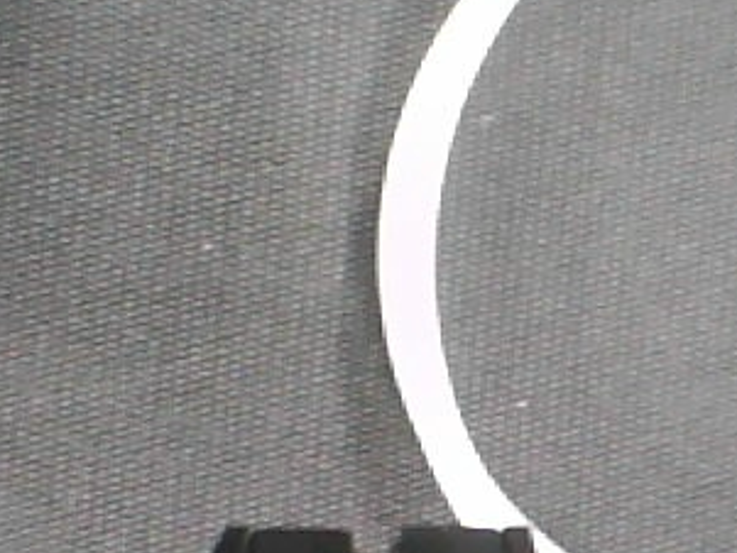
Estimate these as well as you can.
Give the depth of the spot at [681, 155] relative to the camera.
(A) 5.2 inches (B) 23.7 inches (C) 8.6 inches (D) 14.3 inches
C
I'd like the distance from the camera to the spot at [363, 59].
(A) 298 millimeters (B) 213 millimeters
B
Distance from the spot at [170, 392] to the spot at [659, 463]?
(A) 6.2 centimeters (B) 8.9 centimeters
B
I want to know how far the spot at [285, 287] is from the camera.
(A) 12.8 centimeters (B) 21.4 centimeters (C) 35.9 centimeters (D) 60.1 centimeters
B
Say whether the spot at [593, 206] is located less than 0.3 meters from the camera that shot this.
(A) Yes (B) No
A
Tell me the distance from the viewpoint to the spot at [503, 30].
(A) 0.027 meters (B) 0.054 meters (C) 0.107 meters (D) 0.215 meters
D
